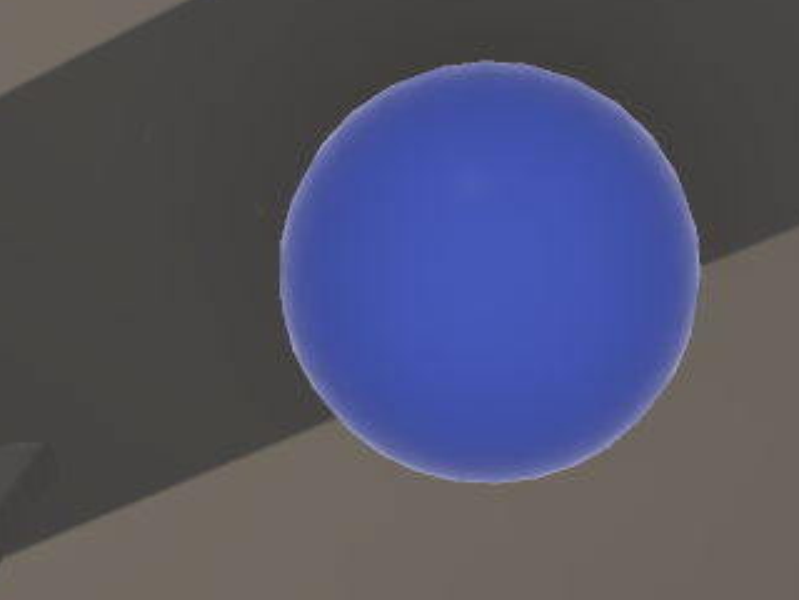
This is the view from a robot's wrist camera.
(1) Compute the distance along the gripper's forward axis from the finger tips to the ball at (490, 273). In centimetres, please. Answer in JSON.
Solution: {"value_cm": 1.2}
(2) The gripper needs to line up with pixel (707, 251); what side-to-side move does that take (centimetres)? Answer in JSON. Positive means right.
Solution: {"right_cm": 2.7}
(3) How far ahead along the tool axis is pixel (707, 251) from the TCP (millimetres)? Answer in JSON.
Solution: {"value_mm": 67}
